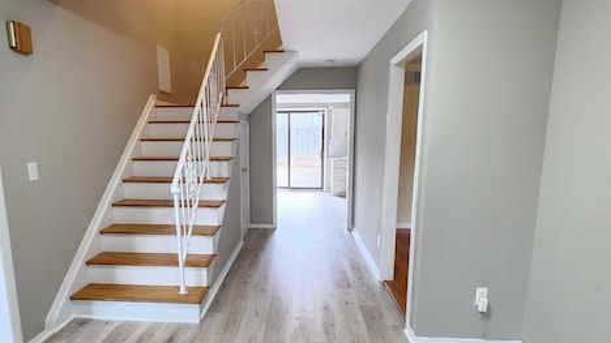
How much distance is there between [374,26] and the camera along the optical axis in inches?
119

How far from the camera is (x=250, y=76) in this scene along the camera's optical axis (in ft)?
13.1

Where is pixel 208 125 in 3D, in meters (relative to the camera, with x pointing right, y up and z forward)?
(-1.03, 0.47, 3.39)

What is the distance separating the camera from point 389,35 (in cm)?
307

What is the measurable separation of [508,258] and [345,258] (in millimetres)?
1858

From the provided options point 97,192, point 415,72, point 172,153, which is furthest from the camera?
point 415,72

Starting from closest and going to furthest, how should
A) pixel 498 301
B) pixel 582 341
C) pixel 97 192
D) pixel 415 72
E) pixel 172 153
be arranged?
pixel 582 341, pixel 498 301, pixel 97 192, pixel 172 153, pixel 415 72

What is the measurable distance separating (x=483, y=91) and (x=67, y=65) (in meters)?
2.77

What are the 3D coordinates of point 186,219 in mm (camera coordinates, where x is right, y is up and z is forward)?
(-1035, -418, 2732)

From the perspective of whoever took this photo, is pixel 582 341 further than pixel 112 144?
No

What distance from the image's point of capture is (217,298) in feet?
8.76

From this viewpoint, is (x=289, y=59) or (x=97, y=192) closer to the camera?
(x=97, y=192)

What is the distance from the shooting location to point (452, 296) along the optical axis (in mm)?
2128

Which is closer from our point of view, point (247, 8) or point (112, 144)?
point (112, 144)

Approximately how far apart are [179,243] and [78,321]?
0.97 metres

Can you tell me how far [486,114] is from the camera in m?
2.02

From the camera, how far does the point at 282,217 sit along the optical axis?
568cm

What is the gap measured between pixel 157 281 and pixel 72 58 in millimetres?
1819

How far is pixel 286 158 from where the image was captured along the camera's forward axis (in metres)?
8.76

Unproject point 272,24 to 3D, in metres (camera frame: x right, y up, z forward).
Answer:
(-0.50, 2.08, 4.83)

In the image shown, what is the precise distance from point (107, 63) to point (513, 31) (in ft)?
9.99

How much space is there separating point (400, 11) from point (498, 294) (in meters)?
2.07

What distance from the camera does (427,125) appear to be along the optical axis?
6.71ft
